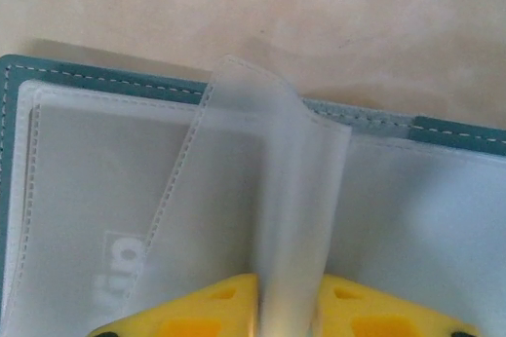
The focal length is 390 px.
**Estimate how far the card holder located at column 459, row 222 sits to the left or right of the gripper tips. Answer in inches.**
Right: 1.5 in

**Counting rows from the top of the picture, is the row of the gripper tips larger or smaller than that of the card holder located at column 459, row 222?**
Larger

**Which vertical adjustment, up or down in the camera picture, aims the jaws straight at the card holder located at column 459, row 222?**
Up

